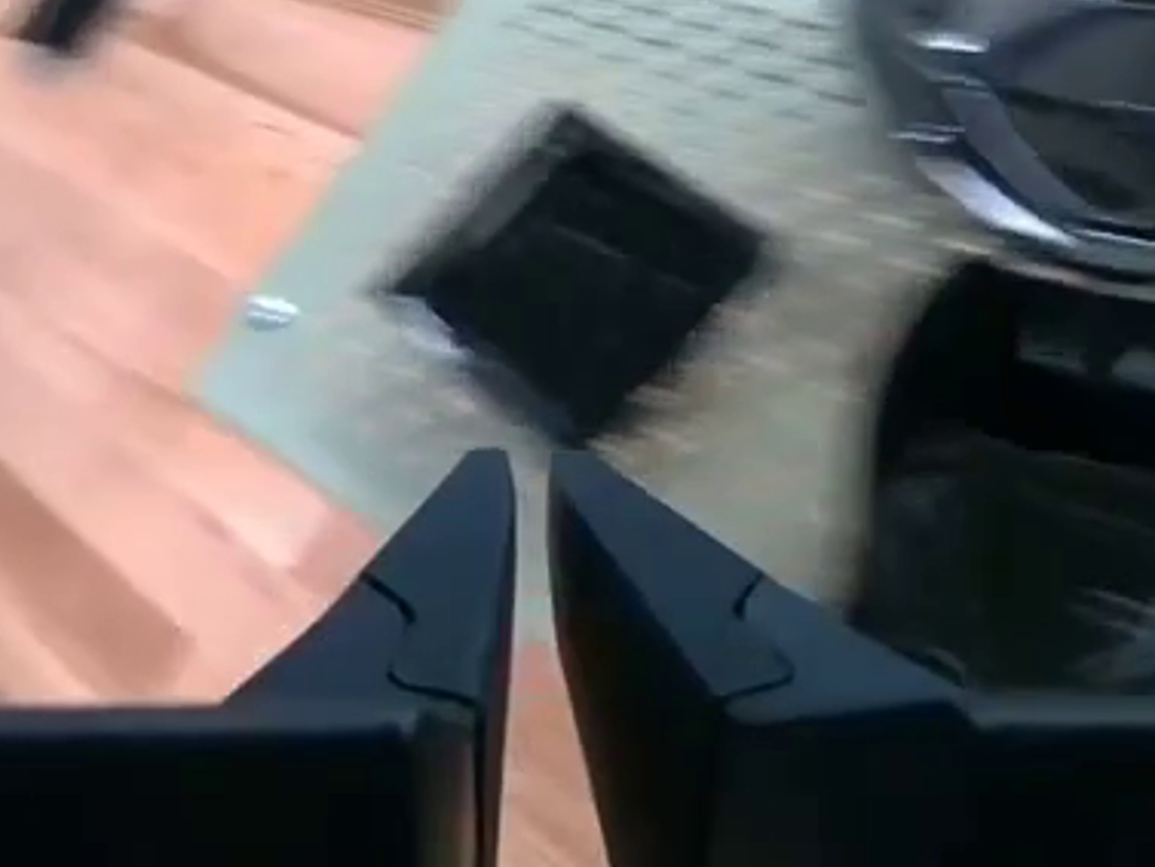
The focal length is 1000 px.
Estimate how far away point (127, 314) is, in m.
0.49
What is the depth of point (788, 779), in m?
0.05
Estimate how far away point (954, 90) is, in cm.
19.1
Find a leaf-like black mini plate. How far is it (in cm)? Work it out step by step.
Location: (586, 265)
Edge pixels: (478, 381), (670, 175)
Apparent size = sqrt((670 - 478)^2 + (381 - 175)^2) = 282 px
Actual size ≈ 5.9 cm
Distance = focal length * actual size / apparent size = 1000 * 5.9 / 282 = 20.9 cm
